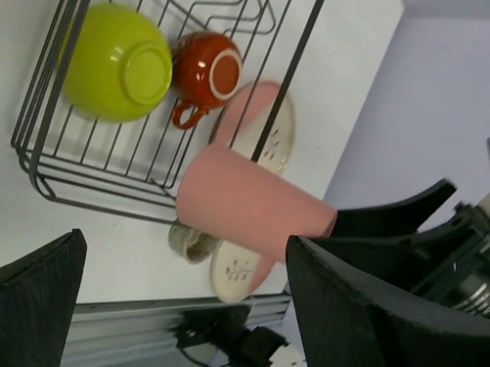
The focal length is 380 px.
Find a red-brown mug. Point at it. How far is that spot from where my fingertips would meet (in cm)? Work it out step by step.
Where the fingertips would meet: at (184, 240), depth ≈ 14.9 cm
Red-brown mug: at (206, 58), depth ≈ 38.3 cm
Forward = object depth − fingertip depth = 38.3 − 14.9 = 23.4 cm
Right of the fingertips ≈ 1.3 cm
Down from the fingertips ≈ -15.5 cm
Distance = √(forward² + right² + down²) = √(23.4² + 1.3² + (-15.5)²) = 28.1 cm
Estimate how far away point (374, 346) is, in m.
0.07
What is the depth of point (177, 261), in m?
0.59
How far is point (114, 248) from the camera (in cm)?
49.1
